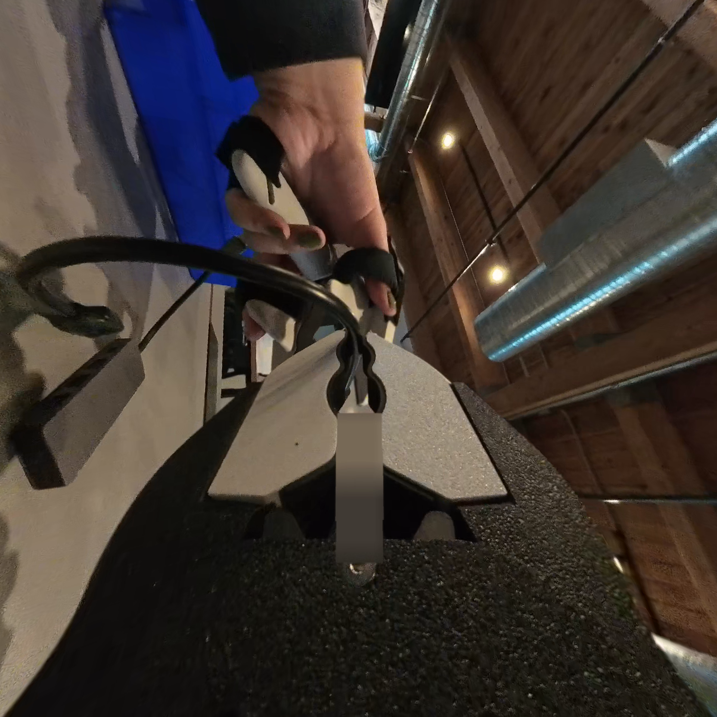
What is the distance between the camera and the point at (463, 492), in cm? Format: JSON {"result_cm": 6.3}
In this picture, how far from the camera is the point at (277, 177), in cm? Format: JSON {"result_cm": 15.9}
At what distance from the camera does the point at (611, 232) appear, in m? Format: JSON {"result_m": 1.625}
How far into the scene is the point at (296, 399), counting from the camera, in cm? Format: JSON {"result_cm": 8.7}
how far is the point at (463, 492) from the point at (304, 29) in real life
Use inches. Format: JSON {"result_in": 7.4}
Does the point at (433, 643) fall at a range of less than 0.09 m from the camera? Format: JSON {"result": true}
